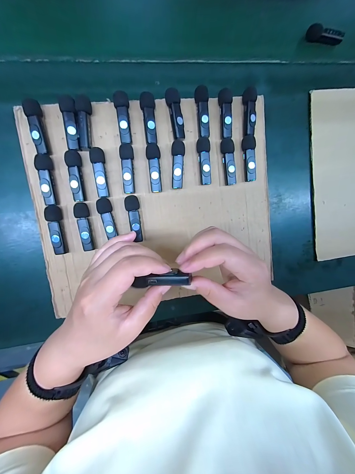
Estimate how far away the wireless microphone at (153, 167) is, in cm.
27.1
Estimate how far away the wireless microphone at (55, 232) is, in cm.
26.1
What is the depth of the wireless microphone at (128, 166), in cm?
26.6
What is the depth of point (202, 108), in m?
0.261
